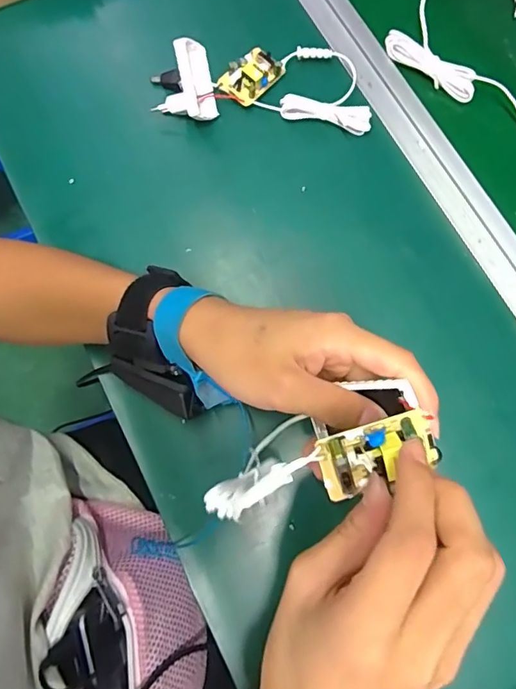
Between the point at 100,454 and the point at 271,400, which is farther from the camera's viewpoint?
the point at 100,454

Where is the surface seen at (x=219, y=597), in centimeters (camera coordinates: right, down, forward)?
(-2.4, 16.7, 37.0)

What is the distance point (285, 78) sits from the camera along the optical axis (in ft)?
1.34

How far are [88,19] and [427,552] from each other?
510mm

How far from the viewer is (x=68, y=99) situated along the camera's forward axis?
0.44 metres

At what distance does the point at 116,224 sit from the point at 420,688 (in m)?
0.36

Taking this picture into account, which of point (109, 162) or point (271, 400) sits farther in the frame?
point (109, 162)

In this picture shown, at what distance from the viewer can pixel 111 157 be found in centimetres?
41.7

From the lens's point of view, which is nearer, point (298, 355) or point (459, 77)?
point (298, 355)

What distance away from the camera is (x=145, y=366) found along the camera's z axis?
34.3 centimetres

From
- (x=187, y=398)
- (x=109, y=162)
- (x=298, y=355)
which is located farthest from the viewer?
(x=109, y=162)

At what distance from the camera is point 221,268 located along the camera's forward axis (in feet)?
1.31

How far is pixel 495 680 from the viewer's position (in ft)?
1.15

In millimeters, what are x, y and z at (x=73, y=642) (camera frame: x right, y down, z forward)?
(-126, 203, 394)

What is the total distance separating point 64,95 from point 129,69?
0.204 ft

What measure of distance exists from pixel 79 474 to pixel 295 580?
1.116 feet

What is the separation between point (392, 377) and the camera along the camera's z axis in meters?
0.25

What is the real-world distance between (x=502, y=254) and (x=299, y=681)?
1.027ft

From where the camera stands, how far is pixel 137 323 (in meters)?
0.30

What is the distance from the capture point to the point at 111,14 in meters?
0.45

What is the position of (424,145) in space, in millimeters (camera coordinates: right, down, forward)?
(143, -172, 396)

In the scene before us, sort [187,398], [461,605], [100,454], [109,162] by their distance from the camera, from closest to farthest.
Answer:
1. [461,605]
2. [187,398]
3. [109,162]
4. [100,454]

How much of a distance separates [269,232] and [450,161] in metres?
0.17
